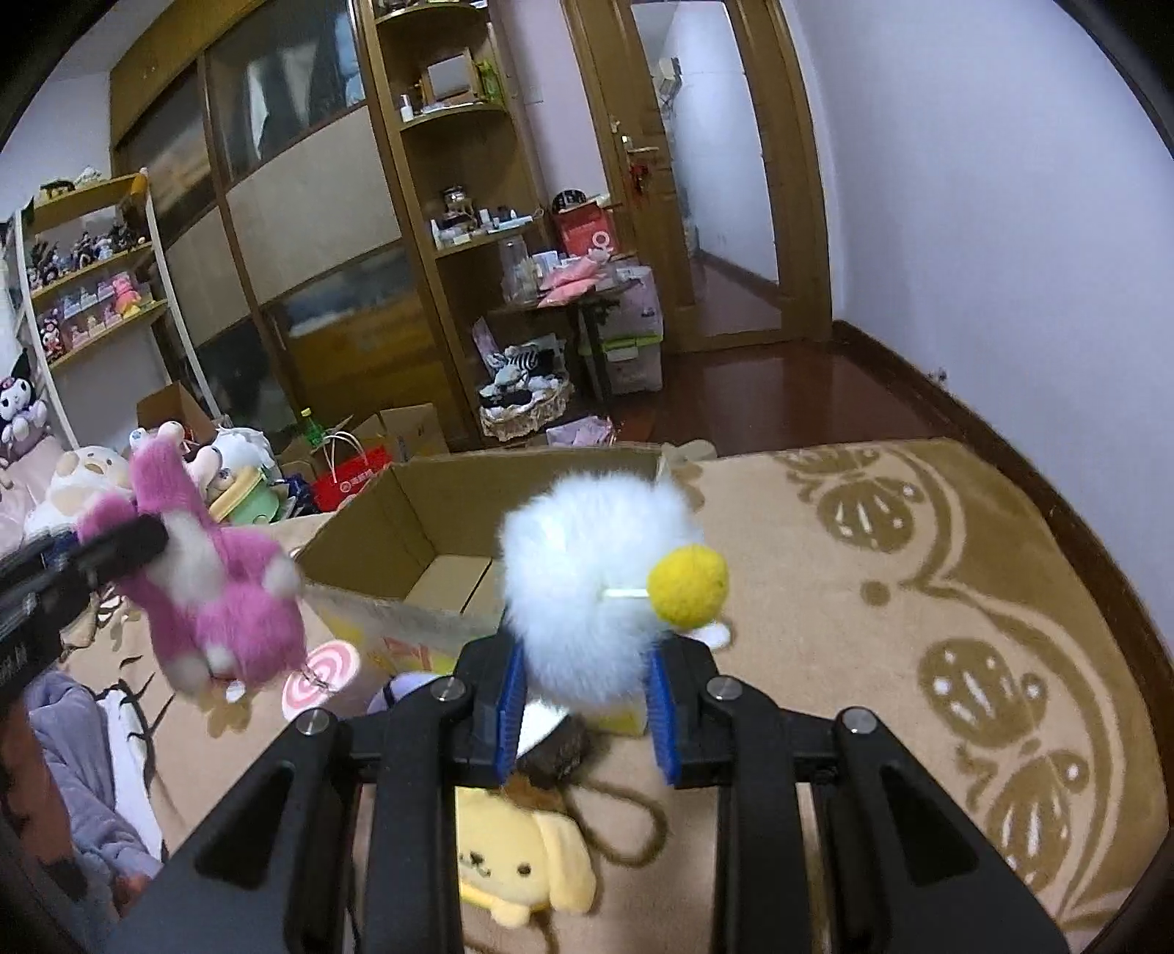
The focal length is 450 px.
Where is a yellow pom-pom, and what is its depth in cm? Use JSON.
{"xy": [691, 584], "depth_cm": 8.1}
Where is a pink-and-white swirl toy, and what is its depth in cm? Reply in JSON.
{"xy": [323, 679], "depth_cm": 25.1}
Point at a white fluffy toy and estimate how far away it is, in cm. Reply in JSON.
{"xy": [587, 558], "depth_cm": 9.3}
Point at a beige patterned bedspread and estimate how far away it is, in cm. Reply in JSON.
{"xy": [917, 587], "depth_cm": 25.7}
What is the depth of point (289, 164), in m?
0.93
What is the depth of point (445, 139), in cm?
111.9
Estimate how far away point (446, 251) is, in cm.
113.0
